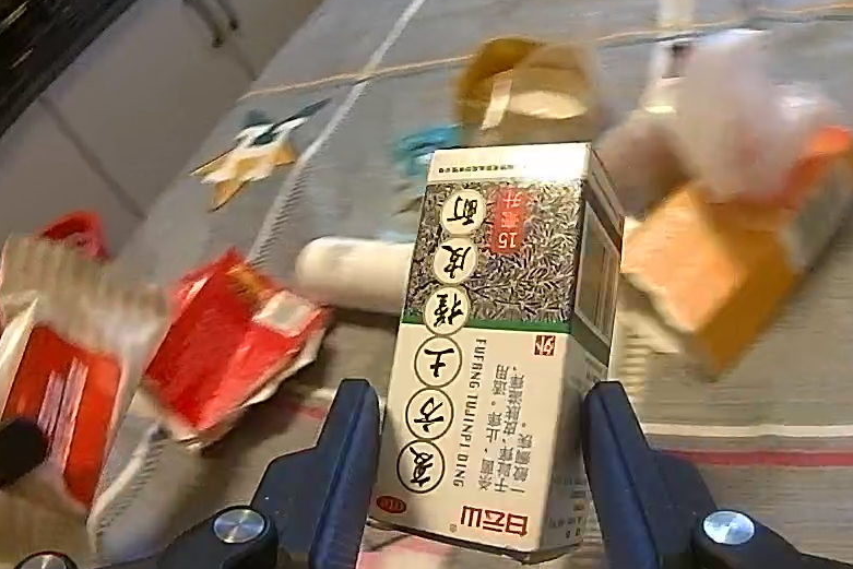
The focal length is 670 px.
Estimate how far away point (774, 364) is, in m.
0.20
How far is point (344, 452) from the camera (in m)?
0.10
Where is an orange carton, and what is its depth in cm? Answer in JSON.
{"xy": [714, 270], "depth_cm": 20.9}
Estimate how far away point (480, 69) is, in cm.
30.9
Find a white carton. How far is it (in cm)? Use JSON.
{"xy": [508, 309], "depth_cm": 11.6}
